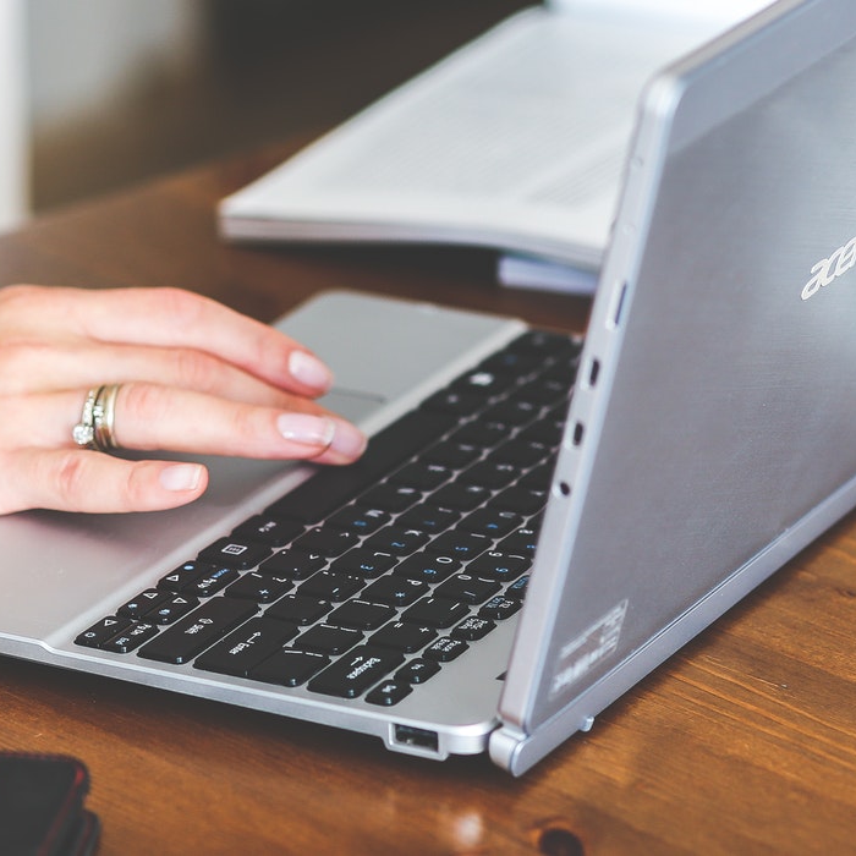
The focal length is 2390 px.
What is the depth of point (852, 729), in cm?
54.3
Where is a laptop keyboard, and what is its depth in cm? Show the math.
Pixel: (376, 547)
Edge pixels: (103, 651), (568, 401)
Span in pixels = √((568 − 103)² + (651 − 401)²) = 528 px
Real span ≈ 13.1 cm
Depth = focal length × real span / span in pixels = 2390 × 13.1 / 528 = 59.3 cm
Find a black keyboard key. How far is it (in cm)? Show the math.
Pixel: (363, 467)
Edge pixels: (270, 514), (444, 416)
Span in pixels = √((444 − 270)² + (514 − 416)²) = 200 px
Real span ≈ 5.4 cm
Depth = focal length × real span / span in pixels = 2390 × 5.4 / 200 = 64.5 cm
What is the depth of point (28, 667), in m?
0.576
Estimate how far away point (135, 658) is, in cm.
55.4
